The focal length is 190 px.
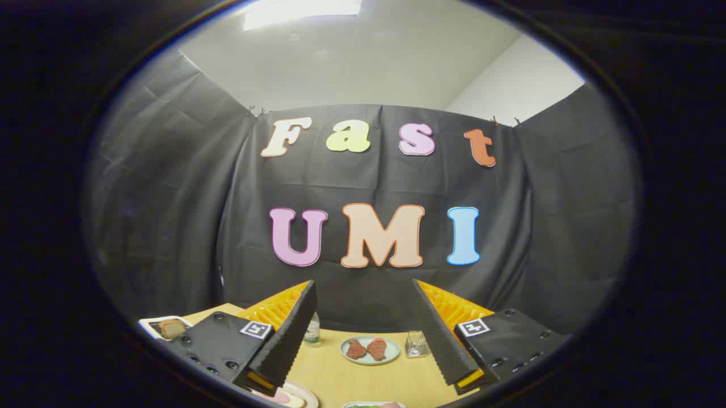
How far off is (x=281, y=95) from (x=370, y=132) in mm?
1327

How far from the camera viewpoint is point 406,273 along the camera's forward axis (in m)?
0.726

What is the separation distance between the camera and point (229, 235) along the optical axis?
764 millimetres

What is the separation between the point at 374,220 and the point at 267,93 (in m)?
1.761

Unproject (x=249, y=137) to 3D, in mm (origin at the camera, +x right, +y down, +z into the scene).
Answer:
(-746, -532, 902)

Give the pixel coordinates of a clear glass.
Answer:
[417,344]

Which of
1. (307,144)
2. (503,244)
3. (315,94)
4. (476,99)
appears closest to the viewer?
(503,244)

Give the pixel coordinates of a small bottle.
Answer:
(312, 330)

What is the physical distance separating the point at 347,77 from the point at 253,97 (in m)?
0.967

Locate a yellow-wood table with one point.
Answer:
(363, 379)

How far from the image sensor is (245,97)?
3.919 feet

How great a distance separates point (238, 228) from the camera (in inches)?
31.35

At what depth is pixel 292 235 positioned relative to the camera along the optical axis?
78.1 cm

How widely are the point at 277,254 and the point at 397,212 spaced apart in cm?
58.2

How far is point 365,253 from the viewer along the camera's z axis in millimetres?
749

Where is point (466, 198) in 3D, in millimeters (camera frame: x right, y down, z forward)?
(447, -70, 764)

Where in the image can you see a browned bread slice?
(172,327)

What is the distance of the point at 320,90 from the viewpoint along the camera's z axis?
4.641ft

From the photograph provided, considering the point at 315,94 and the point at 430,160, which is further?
the point at 315,94

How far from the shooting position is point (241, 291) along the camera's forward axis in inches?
28.41

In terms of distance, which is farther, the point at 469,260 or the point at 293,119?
the point at 293,119
